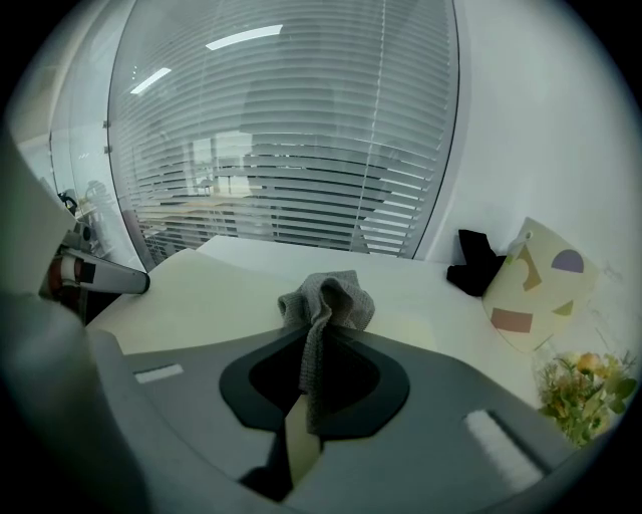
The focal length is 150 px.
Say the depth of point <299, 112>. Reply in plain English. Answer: I'd say 9 inches.
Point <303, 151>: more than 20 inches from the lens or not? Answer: No.
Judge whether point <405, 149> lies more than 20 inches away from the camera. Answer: No.
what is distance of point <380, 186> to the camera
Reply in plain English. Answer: Depth: 11 inches.
